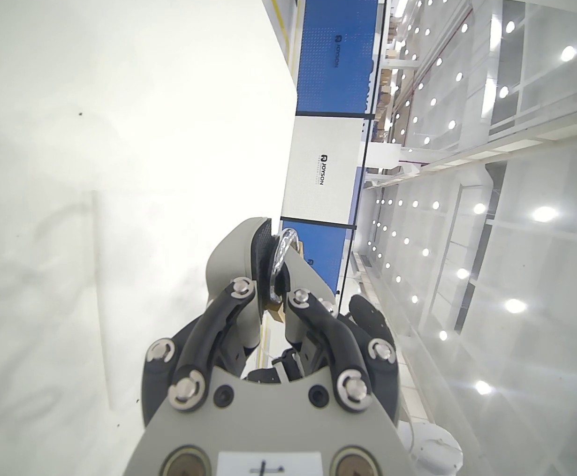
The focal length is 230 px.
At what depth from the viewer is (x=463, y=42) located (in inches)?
216.07

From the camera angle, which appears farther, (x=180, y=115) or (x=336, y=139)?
(x=336, y=139)

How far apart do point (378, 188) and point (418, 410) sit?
6.960 meters

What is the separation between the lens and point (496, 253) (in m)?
4.985

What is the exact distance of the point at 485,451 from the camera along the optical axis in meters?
4.429

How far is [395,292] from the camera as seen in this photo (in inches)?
317.77

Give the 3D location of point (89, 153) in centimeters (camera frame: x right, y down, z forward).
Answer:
(-12.7, -5.4, 13.2)

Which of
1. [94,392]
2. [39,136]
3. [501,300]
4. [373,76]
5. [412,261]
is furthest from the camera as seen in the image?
[412,261]

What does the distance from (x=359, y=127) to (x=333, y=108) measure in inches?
16.34

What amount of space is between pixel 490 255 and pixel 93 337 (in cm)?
688.9

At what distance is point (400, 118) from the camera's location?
310.97 inches

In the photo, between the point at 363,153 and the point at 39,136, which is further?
the point at 363,153

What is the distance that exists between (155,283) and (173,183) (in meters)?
0.101

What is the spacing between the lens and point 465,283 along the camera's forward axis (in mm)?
5797

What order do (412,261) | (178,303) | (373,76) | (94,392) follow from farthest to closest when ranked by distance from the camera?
1. (412,261)
2. (373,76)
3. (178,303)
4. (94,392)

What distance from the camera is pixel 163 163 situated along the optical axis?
0.651ft

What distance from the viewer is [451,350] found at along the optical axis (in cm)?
587.6

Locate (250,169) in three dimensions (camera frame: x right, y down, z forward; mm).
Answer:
(-70, -128, 416)

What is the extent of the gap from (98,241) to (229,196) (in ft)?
0.697

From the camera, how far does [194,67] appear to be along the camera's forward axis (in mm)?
213

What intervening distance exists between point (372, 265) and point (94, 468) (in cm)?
905.5

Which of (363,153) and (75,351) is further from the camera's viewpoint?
(363,153)

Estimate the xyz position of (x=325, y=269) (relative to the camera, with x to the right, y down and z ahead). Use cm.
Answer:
(56.4, 48.2, 342.2)
